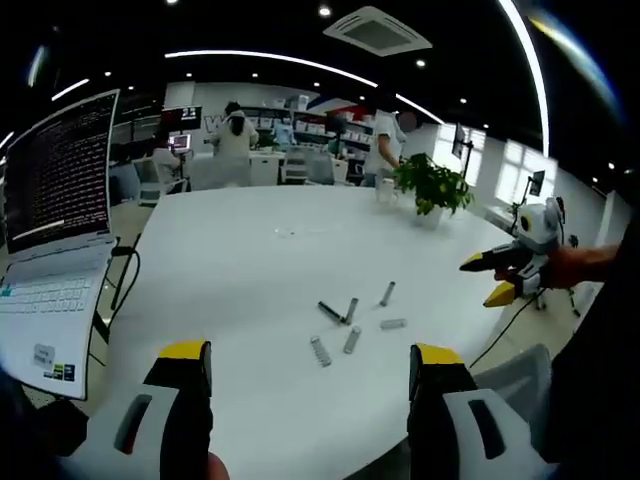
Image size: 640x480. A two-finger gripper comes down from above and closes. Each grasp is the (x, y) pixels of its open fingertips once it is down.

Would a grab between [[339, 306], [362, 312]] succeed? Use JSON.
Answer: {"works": true}

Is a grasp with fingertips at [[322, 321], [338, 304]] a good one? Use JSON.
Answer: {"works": true}

